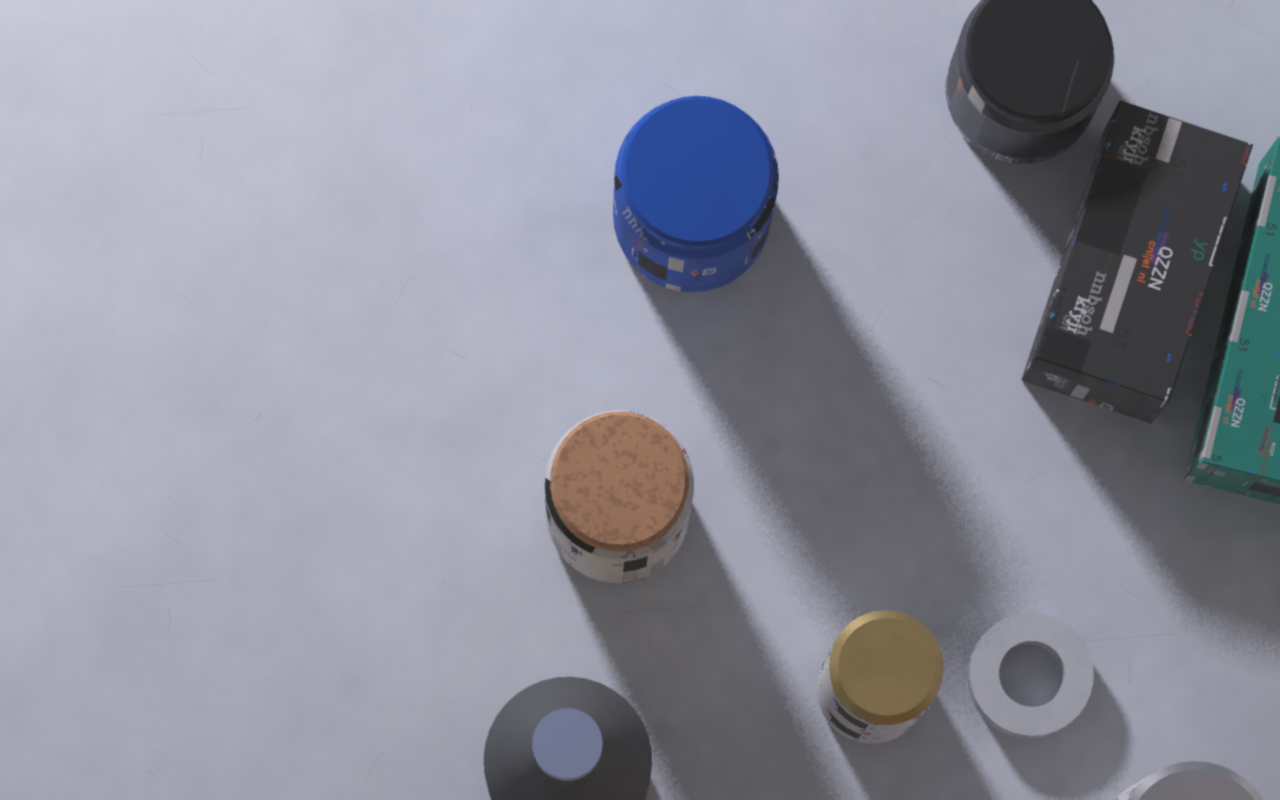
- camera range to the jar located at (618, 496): 2.43 m
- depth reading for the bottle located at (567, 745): 2.25 m
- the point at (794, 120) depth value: 2.59 m
